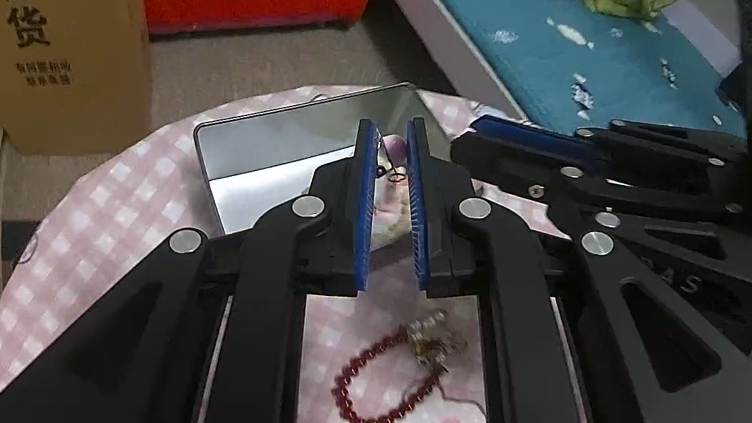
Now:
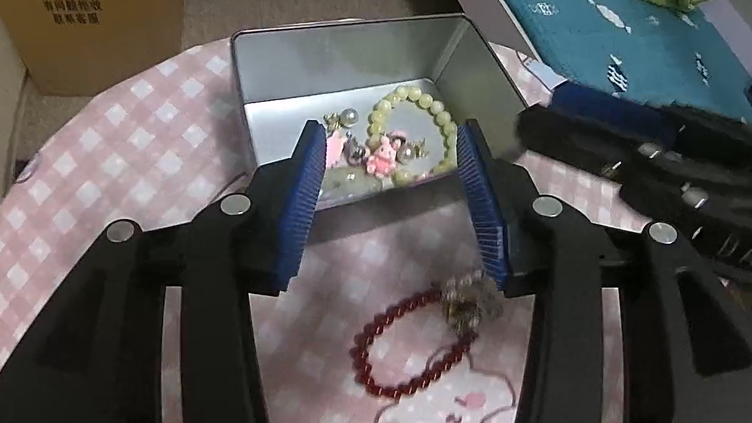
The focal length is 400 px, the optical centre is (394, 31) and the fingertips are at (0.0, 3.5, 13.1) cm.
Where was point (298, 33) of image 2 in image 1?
[251, 120]
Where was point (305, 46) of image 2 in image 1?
[260, 129]
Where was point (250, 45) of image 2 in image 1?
[211, 133]
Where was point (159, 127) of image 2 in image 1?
[141, 205]
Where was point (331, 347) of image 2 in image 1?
[315, 388]
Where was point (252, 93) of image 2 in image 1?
[216, 171]
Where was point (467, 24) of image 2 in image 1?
[410, 92]
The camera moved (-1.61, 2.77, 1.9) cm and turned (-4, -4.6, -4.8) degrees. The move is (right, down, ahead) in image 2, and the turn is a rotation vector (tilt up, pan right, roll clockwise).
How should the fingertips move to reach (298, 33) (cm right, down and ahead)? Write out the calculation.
Same point in image 1: (251, 120)
Lens distortion: too large to triangulate
Depth by eye ~ 19.9 cm
Right of the camera = (x - centre x) * depth / focal length = (298 - 394) * 19.9 / 400 = -4.8 cm
Down from the camera = (y - centre y) * depth / focal length = (33 - 31) * 19.9 / 400 = 0.1 cm
Offset = (right, down, depth) - fingertips = (-4.8, 0.1, 19.9) - (0.0, 3.5, 13.1) = (-4.8, -3.4, 6.8) cm
Would closing now pinch that exact spot? no
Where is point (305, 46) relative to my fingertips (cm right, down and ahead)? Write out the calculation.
Same point in image 1: (260, 129)
Lens distortion: too large to triangulate
Depth by eye ~ 21.0 cm
Right of the camera = (x - centre x) * depth / focal length = (305 - 394) * 21.0 / 400 = -4.7 cm
Down from the camera = (y - centre y) * depth / focal length = (46 - 31) * 21.0 / 400 = 0.8 cm
Offset = (right, down, depth) - fingertips = (-4.7, 0.8, 21.0) - (0.0, 3.5, 13.1) = (-4.7, -2.7, 7.9) cm
Would closing now pinch that exact spot? no
